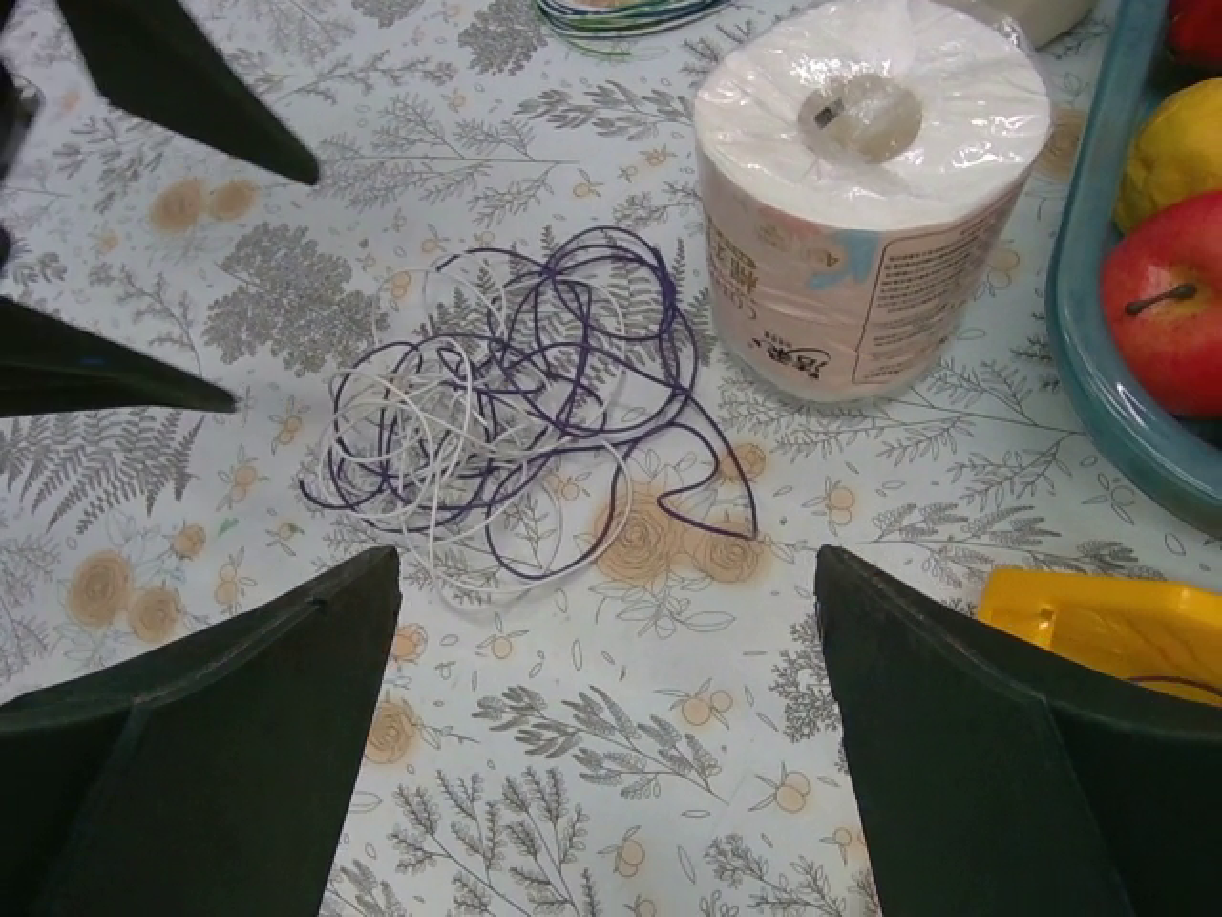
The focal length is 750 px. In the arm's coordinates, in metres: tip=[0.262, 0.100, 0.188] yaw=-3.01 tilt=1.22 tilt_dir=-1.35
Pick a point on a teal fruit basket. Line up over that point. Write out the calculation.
Teal fruit basket: pixel (1169, 457)
Going straight down, the gripper lands at: (711, 651)
Gap right in the picture ≈ 0.144 m
Gap up in the picture ≈ 0.042 m
Picture right, in the arm's axes = (cos(yaw), sin(yaw)) = (cos(-3.01), sin(-3.01)) = (-0.991, -0.131)
Picture up, in the arm's axes = (-sin(yaw), cos(yaw)) = (0.131, -0.991)
Move = gap right × picture right + gap up × picture up = 0.144 × (-0.991, -0.131) + 0.042 × (0.131, -0.991) = (-0.137, -0.060) m
Goal = tip + move = (0.262, 0.100) + (-0.137, -0.060) = (0.125, 0.040) m
Length of the move = √((-0.137)² + (-0.060)²) = 0.150 m
Already lined up (within 0.02 m)? 0.150 ≥ 0.02, so no
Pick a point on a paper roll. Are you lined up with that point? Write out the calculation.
Paper roll: pixel (871, 134)
Going straight down, the gripper lands at: (711, 651)
Gap right in the picture ≈ 0.071 m
Gap up in the picture ≈ 0.150 m
Picture right, in the arm's axes = (cos(yaw), sin(yaw)) = (cos(-3.01), sin(-3.01)) = (-0.991, -0.131)
Picture up, in the arm's axes = (-sin(yaw), cos(yaw)) = (0.131, -0.991)
Move = gap right × picture right + gap up × picture up = 0.071 × (-0.991, -0.131) + 0.150 × (0.131, -0.991) = (-0.051, -0.158) m
Goal = tip + move = (0.262, 0.100) + (-0.051, -0.158) = (0.211, -0.058) m
Length of the move = √((-0.051)² + (-0.158)²) = 0.166 m
Lined up (within 0.02 m)? 0.166 ≥ 0.02, so no
